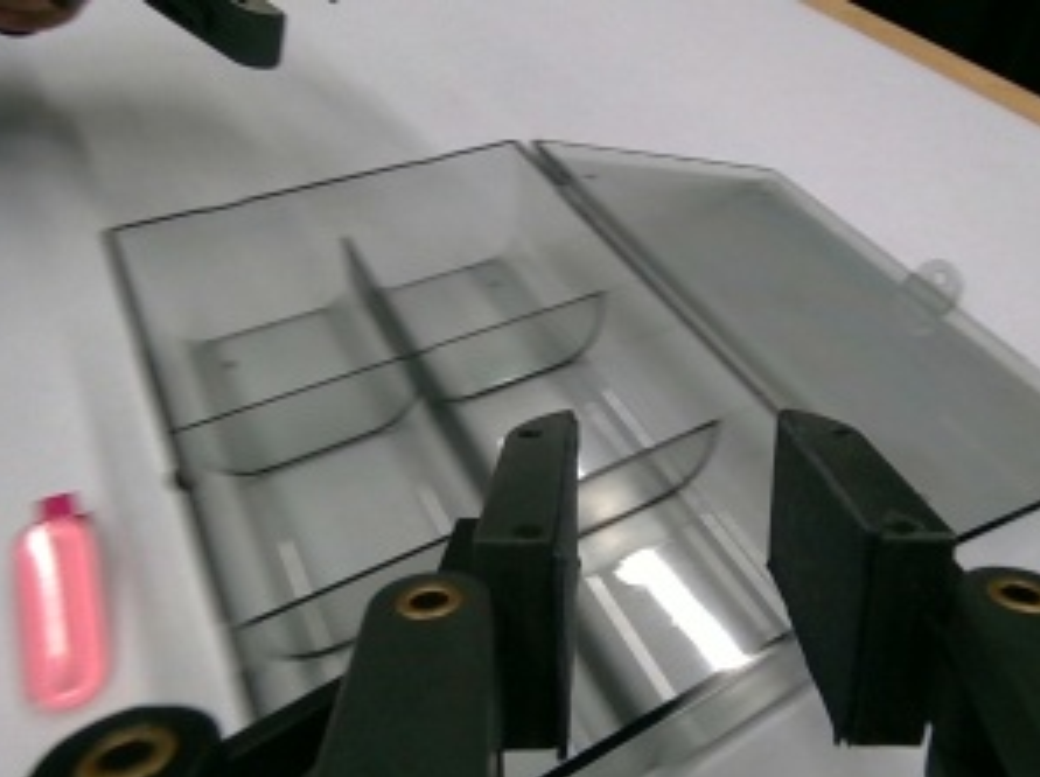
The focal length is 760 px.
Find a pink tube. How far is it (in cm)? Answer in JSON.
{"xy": [57, 568], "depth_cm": 17.6}
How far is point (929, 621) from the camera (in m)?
0.073
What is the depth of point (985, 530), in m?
0.213
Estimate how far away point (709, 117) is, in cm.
36.5
